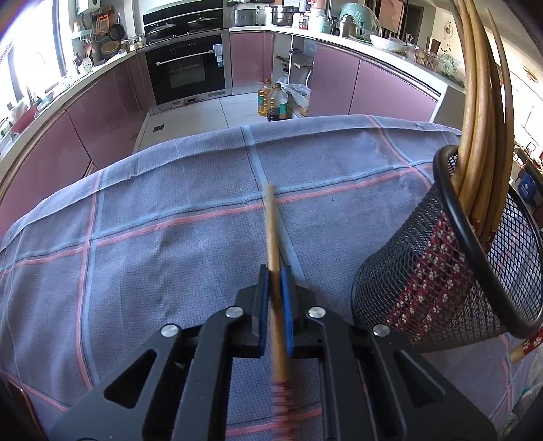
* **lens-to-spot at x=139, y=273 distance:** 11.0 cm.
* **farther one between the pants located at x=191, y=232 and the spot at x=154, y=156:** Not in frame.
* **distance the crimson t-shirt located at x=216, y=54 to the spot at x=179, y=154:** Not visible.
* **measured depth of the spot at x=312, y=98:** 116.9 cm.
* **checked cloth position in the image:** x=169, y=244
